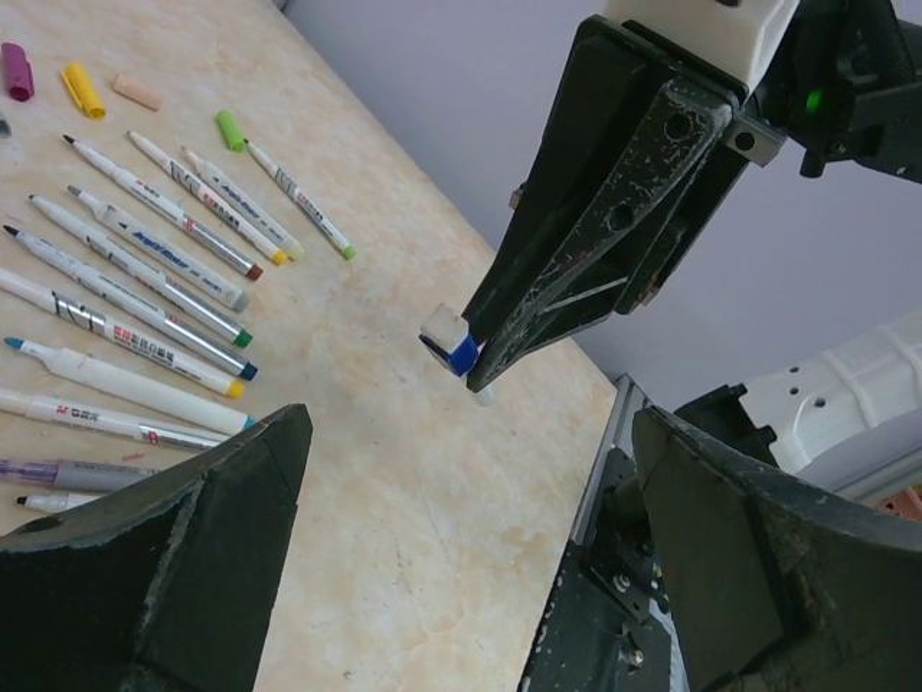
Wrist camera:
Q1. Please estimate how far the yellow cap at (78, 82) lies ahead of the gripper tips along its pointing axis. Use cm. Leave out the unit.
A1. 28.1

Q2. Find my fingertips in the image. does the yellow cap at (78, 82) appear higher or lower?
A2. Higher

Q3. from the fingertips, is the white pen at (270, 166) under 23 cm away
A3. No

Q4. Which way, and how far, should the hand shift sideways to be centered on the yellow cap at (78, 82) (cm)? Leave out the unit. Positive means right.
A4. -25.8

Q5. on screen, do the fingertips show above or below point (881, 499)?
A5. Above

